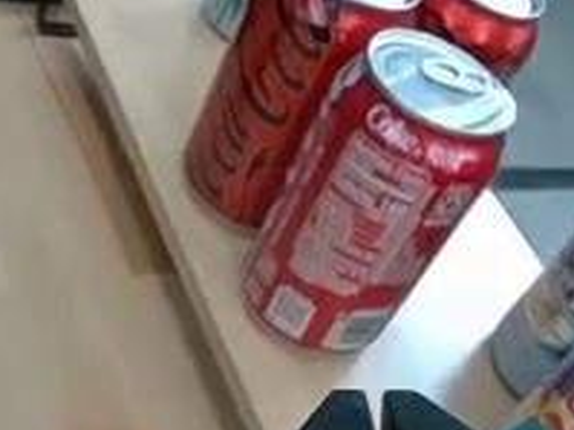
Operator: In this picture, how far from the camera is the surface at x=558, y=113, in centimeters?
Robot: 246.9 centimeters
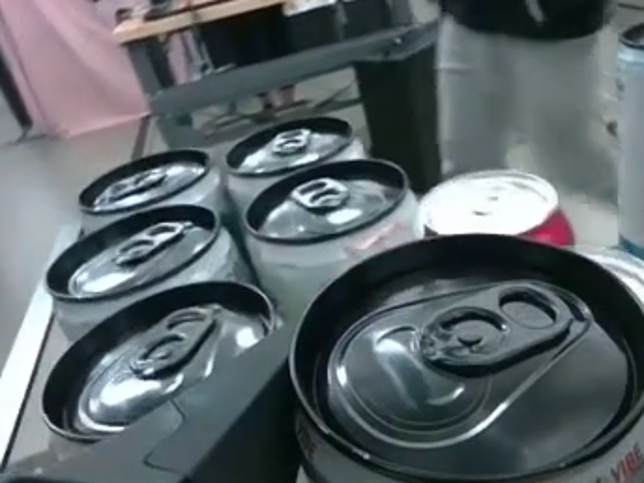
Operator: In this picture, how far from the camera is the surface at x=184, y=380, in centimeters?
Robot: 13.6 centimeters
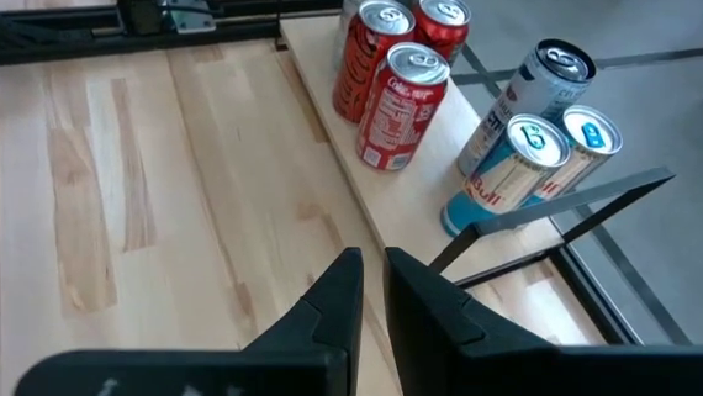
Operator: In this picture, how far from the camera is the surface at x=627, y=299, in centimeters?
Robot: 146.6 centimeters
